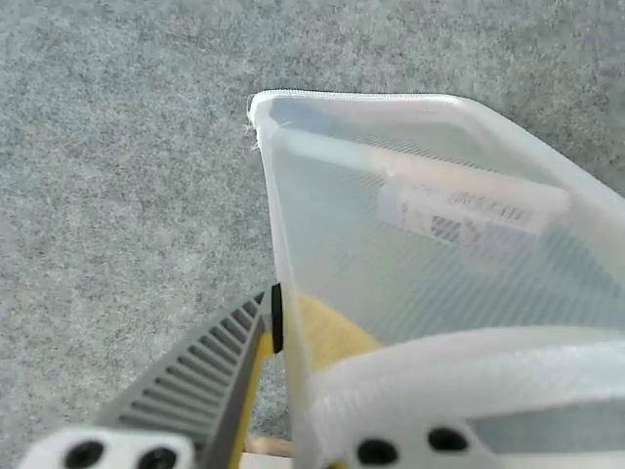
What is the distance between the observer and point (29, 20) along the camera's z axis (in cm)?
23.5

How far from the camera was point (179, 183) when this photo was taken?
0.831 feet

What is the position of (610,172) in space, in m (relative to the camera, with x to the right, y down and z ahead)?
(0.187, -0.034, 0.268)

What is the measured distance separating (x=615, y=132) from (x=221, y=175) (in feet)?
0.772

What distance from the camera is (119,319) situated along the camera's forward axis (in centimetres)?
26.3

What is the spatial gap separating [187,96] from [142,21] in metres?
0.044

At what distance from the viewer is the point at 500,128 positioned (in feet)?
0.832

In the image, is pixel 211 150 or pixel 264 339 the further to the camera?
pixel 211 150

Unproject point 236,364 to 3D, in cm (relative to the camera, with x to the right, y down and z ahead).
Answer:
(-1.4, 2.9, 9.5)

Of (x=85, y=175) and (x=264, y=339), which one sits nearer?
(x=264, y=339)

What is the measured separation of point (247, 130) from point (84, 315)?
0.144 m

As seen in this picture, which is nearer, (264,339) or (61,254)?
(264,339)

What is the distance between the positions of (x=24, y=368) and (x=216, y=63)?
0.690 ft

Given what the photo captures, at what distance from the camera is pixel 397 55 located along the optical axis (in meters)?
0.250

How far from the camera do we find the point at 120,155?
24.9cm

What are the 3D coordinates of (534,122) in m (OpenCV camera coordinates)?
(0.136, -0.062, 0.261)

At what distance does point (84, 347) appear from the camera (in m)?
0.264

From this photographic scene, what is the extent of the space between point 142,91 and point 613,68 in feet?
0.890

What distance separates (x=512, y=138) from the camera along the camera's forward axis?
0.252m

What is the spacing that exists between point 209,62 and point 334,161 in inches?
3.46

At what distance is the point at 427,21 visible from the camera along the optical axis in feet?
0.815
